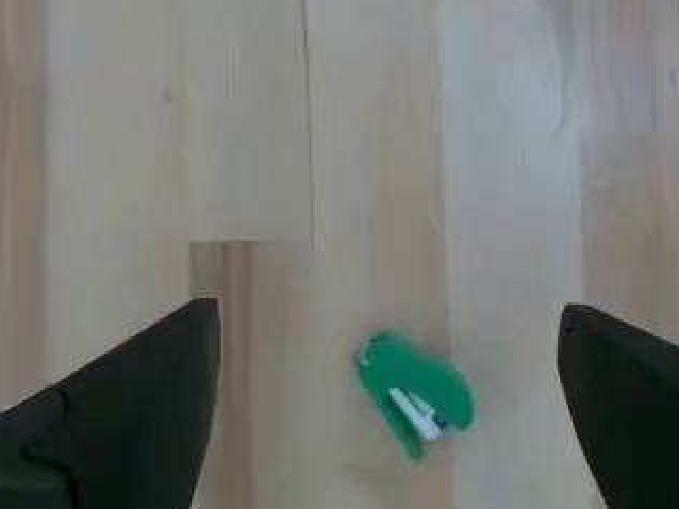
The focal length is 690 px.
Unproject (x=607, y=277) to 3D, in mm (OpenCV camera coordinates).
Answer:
(86, 7, 223)

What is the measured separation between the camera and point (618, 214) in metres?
0.222

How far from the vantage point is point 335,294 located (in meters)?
0.233

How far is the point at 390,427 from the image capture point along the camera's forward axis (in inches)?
8.61

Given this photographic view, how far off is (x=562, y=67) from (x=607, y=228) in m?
0.054

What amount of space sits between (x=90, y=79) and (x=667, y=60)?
0.636 ft

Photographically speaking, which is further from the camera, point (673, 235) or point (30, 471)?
point (673, 235)

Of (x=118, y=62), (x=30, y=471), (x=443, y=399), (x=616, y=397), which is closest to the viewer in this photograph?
(x=30, y=471)

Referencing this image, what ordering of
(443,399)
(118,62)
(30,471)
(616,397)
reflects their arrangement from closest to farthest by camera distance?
(30,471)
(616,397)
(443,399)
(118,62)

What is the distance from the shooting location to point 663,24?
21.8cm

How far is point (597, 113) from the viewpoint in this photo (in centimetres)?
22.2

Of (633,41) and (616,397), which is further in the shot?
(633,41)

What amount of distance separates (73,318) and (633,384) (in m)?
0.205

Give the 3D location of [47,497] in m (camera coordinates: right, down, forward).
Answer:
(-0.023, 0.019, 0.056)

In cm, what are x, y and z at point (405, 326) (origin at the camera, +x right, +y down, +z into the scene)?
(2.2, 2.4, 23.1)

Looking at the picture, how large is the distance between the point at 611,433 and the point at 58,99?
21.6cm

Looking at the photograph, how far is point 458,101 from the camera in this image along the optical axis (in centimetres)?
22.6

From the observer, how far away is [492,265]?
22.7cm

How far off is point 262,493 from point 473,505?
0.070m

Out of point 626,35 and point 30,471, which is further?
point 626,35

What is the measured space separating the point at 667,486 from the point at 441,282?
0.151 meters

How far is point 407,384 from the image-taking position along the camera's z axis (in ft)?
0.710

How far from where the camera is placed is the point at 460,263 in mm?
228
